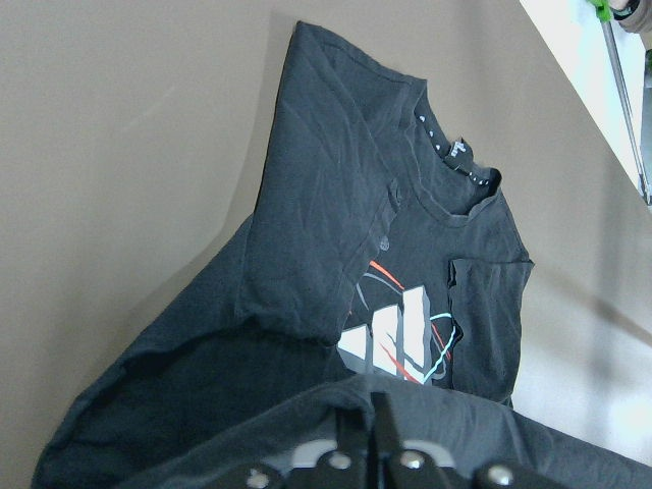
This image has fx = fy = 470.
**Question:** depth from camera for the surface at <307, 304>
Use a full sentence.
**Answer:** The surface at <307, 304> has a depth from the camera of 32.7 cm.

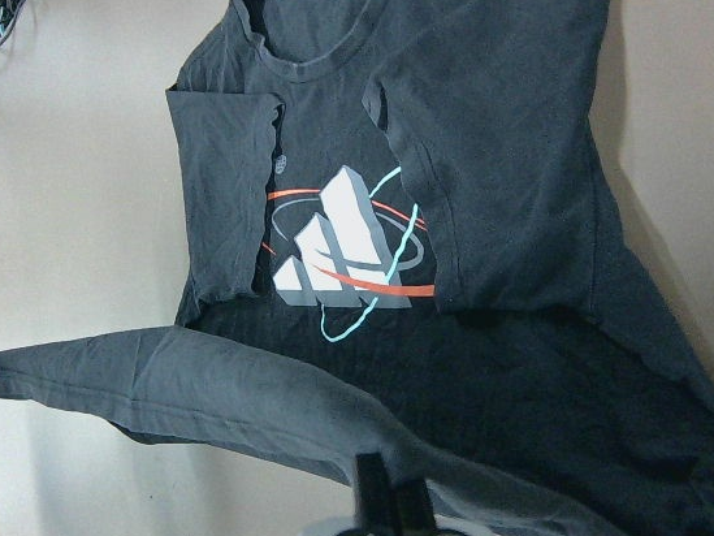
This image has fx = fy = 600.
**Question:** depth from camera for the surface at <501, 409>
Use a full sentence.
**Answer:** The surface at <501, 409> has a depth from the camera of 35.8 cm.

